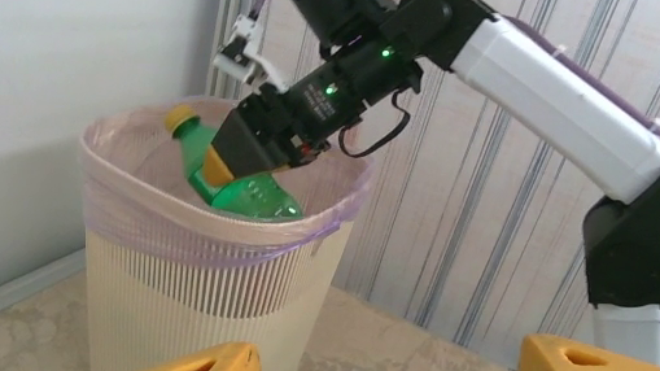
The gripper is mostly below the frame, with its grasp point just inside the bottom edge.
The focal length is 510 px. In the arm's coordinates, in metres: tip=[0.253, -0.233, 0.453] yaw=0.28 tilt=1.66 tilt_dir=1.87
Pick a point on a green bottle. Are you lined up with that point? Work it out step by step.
Green bottle: at (254, 197)
Spot straight below the gripper: below the picture
Gap right in the picture ~ -0.084 m
Gap up in the picture ~ 0.349 m
Picture right, in the arm's axes = (cos(yaw), sin(yaw)) = (cos(0.28), sin(0.28)) = (0.961, 0.276)
Picture up, in the arm's axes = (-sin(yaw), cos(yaw)) = (-0.276, 0.961)
Move = gap right * picture right + gap up * picture up = -0.084 * (0.961, 0.276) + 0.349 * (-0.276, 0.961) = (-0.177, 0.312) m
Goal = tip + move = (0.253, -0.233) + (-0.177, 0.312) = (0.076, 0.079) m
Distance to move = sqrt((-0.177)**2 + 0.312**2) = 0.359 m
Lined up (within 0.02 m)? 0.359 >= 0.02, so no
